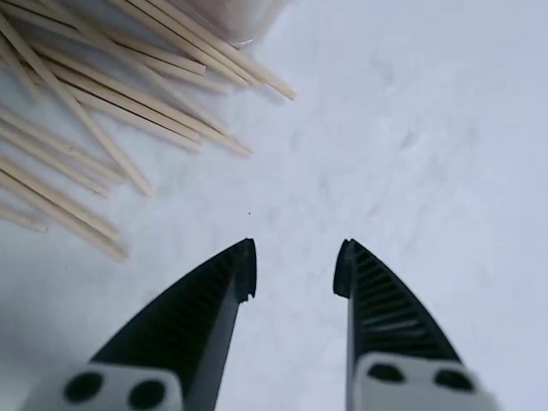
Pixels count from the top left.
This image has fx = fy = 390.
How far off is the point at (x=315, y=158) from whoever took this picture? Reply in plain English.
Estimated at 229 mm.
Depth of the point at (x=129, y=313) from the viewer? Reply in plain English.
Around 231 mm.
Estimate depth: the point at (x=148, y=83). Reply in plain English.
209 mm, roughly.
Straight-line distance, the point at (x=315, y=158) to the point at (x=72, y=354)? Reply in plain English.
184 mm
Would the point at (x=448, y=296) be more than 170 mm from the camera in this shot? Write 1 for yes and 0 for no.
1
